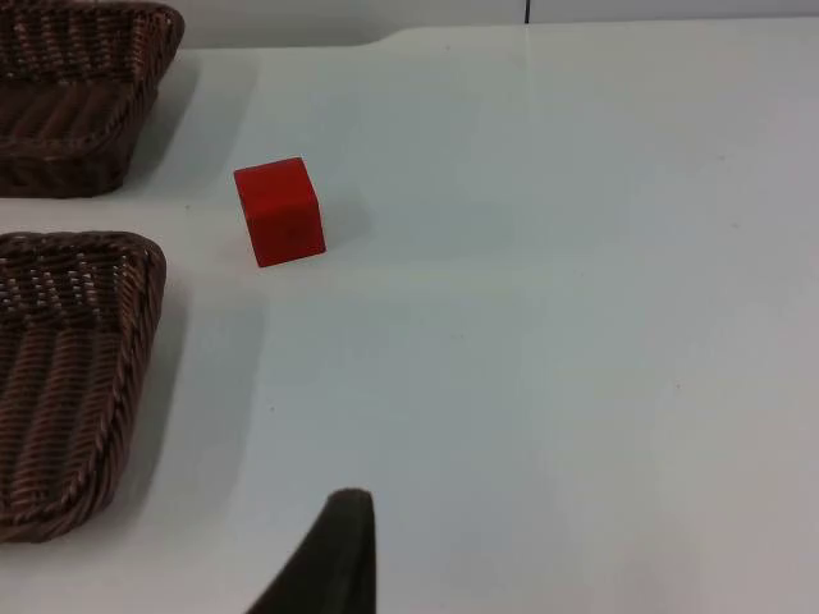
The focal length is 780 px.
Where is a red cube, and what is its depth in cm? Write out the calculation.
Position in the image: (279, 204)
Edges: (269, 164), (293, 258)
Apparent size = √((293 − 269)² + (258 − 164)²) = 97 px
Actual size ≈ 6.6 cm
Depth = focal length × actual size ÷ apparent size = 780 × 6.6 ÷ 97 = 53.1 cm
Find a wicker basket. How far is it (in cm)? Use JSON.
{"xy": [81, 294], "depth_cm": 48.7}
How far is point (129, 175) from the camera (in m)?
0.613
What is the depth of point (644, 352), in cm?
48.4
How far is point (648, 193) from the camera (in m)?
0.578
